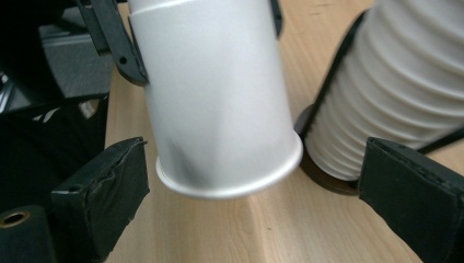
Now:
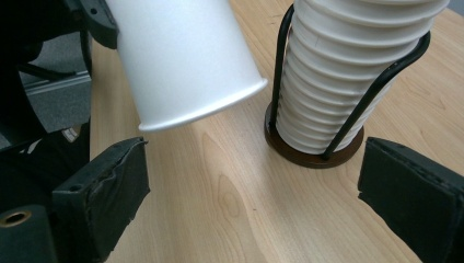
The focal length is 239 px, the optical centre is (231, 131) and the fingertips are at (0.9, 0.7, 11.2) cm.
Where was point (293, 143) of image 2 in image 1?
[322, 164]
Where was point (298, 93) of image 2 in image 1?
[341, 118]
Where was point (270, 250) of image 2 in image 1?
out of view
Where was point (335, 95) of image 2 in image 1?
[387, 134]
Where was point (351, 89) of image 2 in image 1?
[411, 133]
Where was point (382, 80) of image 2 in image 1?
[455, 136]
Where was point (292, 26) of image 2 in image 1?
[357, 48]
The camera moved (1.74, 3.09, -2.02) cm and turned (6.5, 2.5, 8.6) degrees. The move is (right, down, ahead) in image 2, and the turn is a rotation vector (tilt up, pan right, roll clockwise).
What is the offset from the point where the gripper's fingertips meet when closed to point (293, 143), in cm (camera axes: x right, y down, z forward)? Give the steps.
Match in image 1: (322, 164)
Lens distortion: small
Corrected for the turn = (322, 164) rotated by (-6.5, -2.5, -8.6) degrees = (318, 178)
Parallax in y = 178 - 143 = 35 px
Pixels from centre = 178 - 131 = 47 px
Depth = (focal length * move down - pixels from centre * move ahead) / parallax = (239 * 3.09 - 47 * (-2.02)) / 35 = (738.51 - (-94.94)) / 35 = 833.45 / 35 = 23.8 cm
Right of the camera = (x - centre x) * depth / focal length = (293 - 231) * 23.8 / 239 = 6.2 cm
Down from the camera = (y - centre y) * depth / focal length = (143 - 131) * 23.8 / 239 = 1.2 cm
From the fingertips = (right, down, depth) - fingertips = (6.2, 1.2, 23.8) - (0.9, 0.7, 11.2) = (5.3, 0.5, 12.6) cm
Between the fingers? no
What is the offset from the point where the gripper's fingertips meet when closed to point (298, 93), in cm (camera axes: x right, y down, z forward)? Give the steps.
Match in image 1: (341, 118)
Lens distortion: small
Corrected for the turn = (341, 118) rotated by (-6.5, -2.5, -8.6) degrees = (327, 130)
Parallax in y = 130 - 93 = 37 px
Pixels from centre = 130 - 131 = -1 px
Depth = (focal length * move down - pixels from centre * move ahead) / parallax = (239 * 3.09 - (-1) * (-2.02)) / 37 = (738.51 - 2.02) / 37 = 736.49 / 37 = 19.9 cm
Right of the camera = (x - centre x) * depth / focal length = (298 - 231) * 19.9 / 239 = 5.6 cm
Down from the camera = (y - centre y) * depth / focal length = (93 - 131) * 19.9 / 239 = -3.2 cm
From the fingertips = (right, down, depth) - fingertips = (5.6, -3.2, 19.9) - (0.9, 0.7, 11.2) = (4.7, -3.9, 8.7) cm
Between the fingers? no
